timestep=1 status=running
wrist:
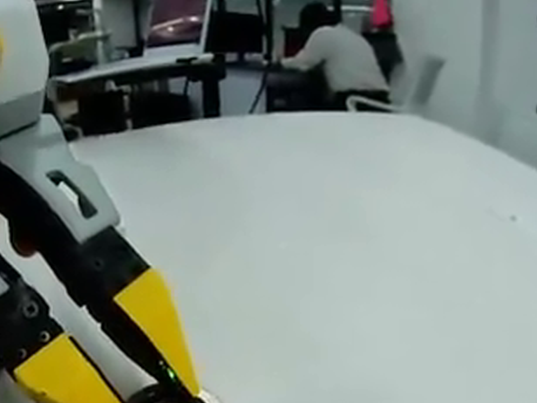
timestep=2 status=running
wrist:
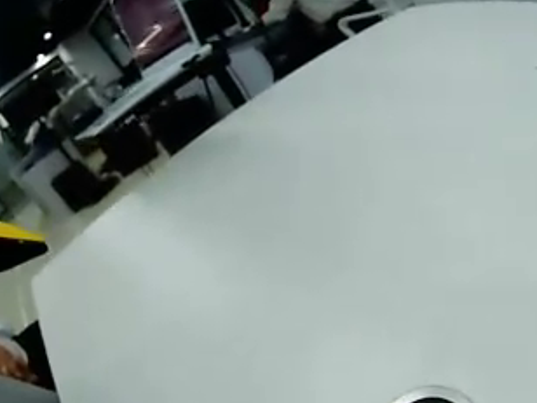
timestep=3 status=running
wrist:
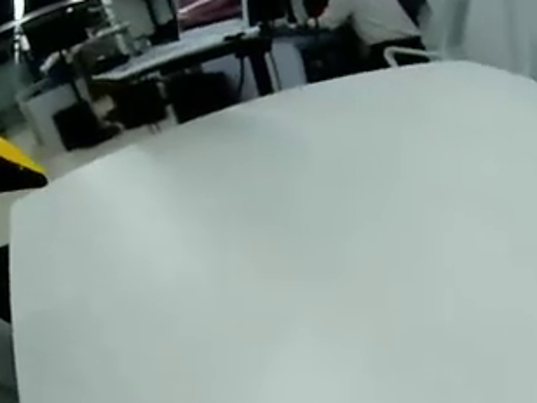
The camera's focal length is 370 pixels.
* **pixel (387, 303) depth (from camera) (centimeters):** 18.7
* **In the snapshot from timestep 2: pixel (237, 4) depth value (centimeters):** 324.9
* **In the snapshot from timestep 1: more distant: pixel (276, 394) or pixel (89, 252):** pixel (276, 394)
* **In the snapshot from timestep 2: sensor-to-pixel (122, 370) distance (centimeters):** 20.5
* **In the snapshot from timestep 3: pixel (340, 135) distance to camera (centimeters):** 40.9
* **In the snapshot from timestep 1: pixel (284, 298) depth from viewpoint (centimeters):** 21.0
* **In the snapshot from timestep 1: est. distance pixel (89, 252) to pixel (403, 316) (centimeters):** 17.9
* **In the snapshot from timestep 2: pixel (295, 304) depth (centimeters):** 20.1
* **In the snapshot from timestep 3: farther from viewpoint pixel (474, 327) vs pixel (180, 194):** pixel (180, 194)
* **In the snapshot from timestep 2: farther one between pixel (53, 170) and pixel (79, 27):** pixel (79, 27)
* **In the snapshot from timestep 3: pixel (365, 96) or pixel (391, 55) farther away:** pixel (391, 55)
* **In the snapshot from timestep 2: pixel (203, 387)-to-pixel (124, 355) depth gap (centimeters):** 4.5
